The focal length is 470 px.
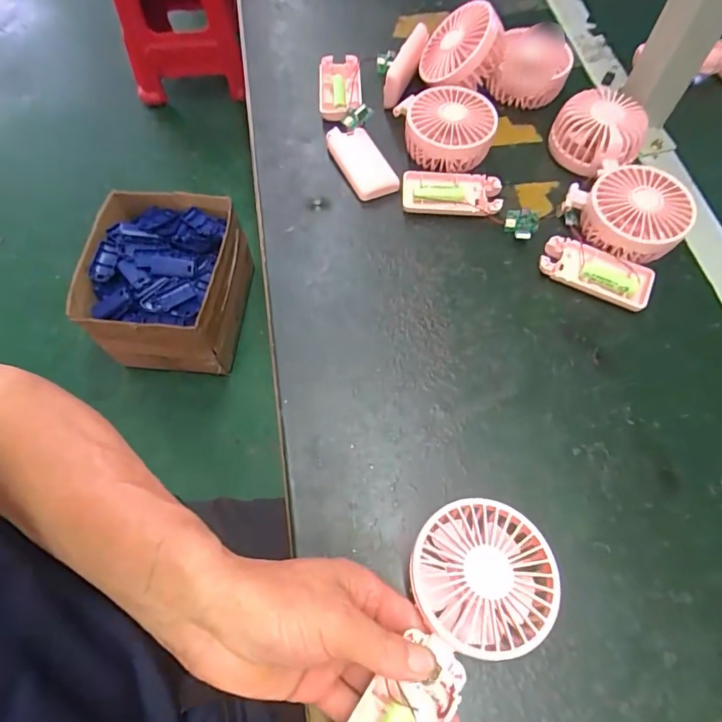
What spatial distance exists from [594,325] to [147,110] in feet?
5.579

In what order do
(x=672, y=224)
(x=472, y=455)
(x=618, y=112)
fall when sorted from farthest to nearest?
1. (x=618, y=112)
2. (x=672, y=224)
3. (x=472, y=455)

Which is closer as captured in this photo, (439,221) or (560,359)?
(560,359)

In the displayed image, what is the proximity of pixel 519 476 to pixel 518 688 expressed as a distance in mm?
133

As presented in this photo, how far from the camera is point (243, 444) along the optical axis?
1105 mm

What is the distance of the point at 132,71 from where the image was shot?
1.468m

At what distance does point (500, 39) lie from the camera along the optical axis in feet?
1.568

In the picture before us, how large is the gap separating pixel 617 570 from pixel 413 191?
35.9 cm

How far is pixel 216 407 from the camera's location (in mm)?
1147

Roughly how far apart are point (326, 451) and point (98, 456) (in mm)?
153

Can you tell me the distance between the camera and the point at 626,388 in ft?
1.251

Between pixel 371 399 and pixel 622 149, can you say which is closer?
pixel 371 399

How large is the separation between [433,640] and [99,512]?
0.687 ft

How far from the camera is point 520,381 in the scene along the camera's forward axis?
37.9 cm

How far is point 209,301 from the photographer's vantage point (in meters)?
1.003

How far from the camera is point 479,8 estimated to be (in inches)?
18.69

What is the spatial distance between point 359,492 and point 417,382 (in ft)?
0.325

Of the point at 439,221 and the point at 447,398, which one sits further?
the point at 439,221

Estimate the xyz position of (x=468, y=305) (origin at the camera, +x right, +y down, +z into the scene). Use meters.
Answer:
(0.095, -0.049, 0.414)

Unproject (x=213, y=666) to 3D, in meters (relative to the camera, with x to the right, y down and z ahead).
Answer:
(-0.076, 0.158, 0.242)

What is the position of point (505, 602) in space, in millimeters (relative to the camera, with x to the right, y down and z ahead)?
(84, 140, 272)

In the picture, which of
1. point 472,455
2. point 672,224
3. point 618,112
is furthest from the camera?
point 618,112

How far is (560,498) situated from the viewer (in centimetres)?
34.3
